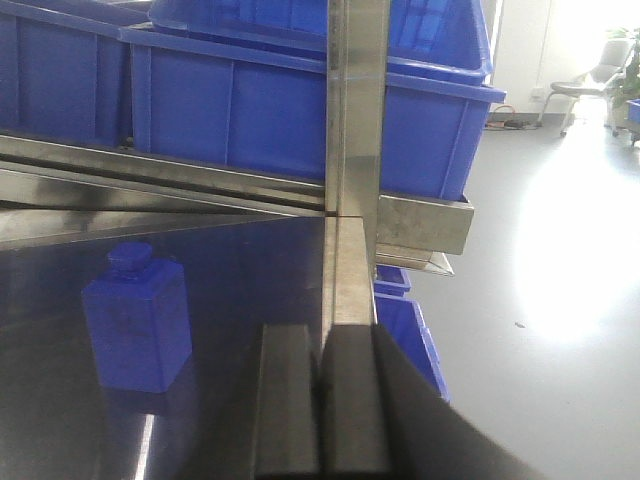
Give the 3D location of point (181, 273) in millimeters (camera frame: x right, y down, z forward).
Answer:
(-90, 32, 313)

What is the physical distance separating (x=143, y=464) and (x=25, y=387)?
107 millimetres

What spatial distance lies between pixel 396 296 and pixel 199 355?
0.85m

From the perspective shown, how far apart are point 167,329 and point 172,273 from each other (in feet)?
0.11

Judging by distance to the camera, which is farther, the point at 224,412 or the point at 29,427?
the point at 29,427

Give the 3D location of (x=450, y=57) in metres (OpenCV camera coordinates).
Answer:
(0.196, -0.255, 0.764)

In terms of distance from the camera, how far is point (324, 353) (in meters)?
0.10

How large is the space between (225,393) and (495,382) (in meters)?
1.25

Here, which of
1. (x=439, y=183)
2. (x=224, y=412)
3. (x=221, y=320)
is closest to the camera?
(x=224, y=412)

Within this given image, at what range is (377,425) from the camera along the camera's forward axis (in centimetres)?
8.2

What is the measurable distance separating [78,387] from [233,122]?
0.39 metres

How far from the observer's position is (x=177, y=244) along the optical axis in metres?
0.51

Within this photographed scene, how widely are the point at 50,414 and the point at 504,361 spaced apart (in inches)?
54.89

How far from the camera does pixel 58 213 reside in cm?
58.3

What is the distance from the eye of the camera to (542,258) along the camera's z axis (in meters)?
2.06

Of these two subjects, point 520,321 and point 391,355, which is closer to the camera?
point 391,355

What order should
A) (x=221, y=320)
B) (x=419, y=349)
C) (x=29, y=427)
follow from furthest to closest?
(x=419, y=349) > (x=221, y=320) > (x=29, y=427)

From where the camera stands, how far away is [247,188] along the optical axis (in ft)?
2.05

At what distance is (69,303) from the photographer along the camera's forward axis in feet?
1.31

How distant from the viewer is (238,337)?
1.179 ft

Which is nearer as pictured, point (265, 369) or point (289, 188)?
point (265, 369)

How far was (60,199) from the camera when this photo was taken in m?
0.60

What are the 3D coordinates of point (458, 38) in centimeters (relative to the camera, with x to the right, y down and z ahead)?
(20.0, -27.4, 73.6)
